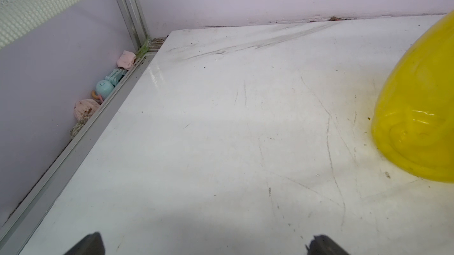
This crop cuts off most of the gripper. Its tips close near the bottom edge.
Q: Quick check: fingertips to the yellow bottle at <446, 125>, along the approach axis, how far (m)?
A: 0.062
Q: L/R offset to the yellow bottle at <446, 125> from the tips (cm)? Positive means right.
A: 15.4
